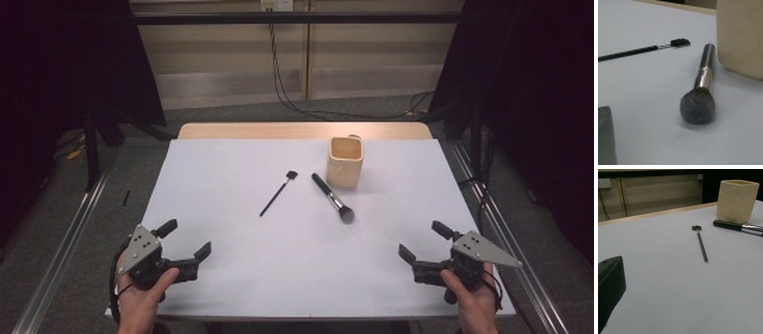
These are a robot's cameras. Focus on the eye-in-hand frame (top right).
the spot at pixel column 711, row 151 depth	0.23 m.
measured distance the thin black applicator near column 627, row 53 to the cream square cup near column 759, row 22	0.21 m.
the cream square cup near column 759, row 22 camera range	0.28 m.
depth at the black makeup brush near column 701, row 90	0.27 m.
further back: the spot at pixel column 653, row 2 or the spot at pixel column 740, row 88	The spot at pixel column 653, row 2.
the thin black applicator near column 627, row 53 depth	0.42 m.
